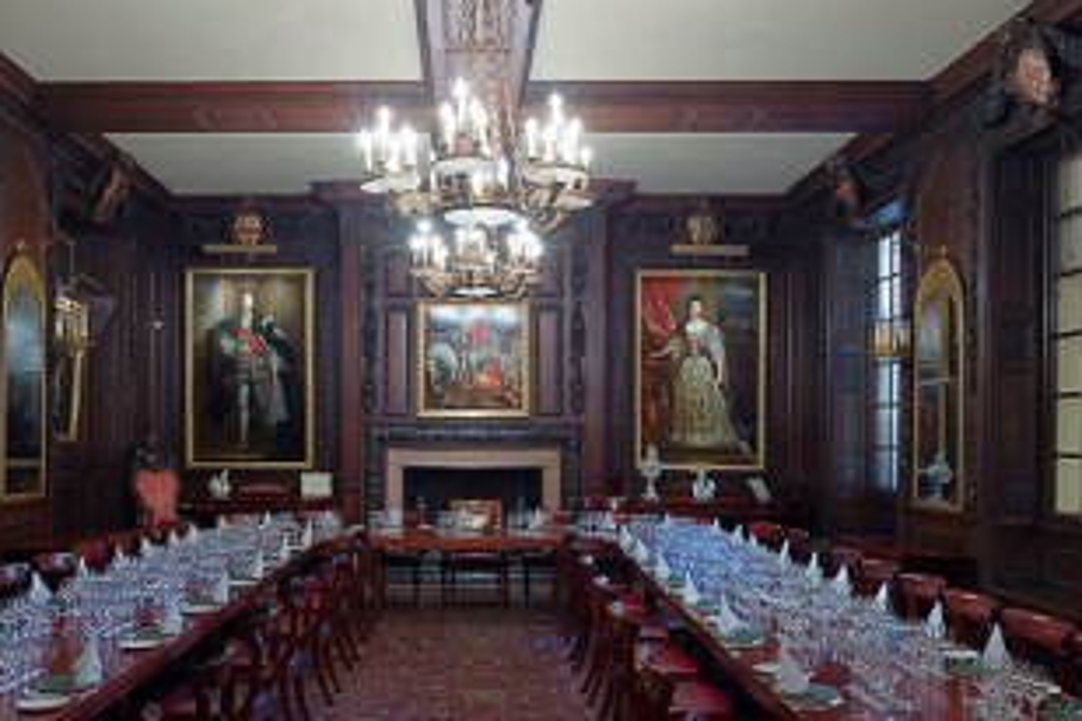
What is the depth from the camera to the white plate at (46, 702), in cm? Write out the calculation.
Edge pixels: (15, 700), (67, 704)
Actual size across the line of sight ≈ 17.3 cm
Apparent size = √((67 − 15)² + (704 − 700)²) = 52 px
Focal length ≈ 1020 px
Depth = focal length × actual size ÷ apparent size = 1020 × 17.3 ÷ 52 = 339.3 cm
